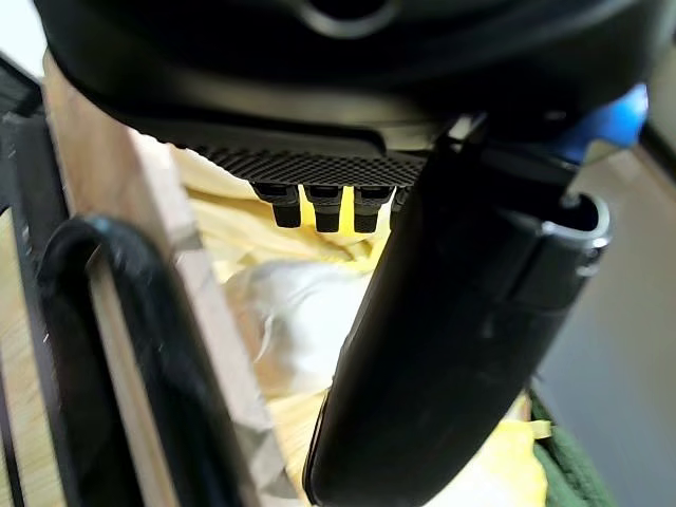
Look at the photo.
Point (116, 167) is more remote from the camera than point (439, 461) by 66 millimetres.
Judging by eye, point (358, 451) is 62 millimetres from the camera.
The camera is separated from point (237, 156) by 69 millimetres.
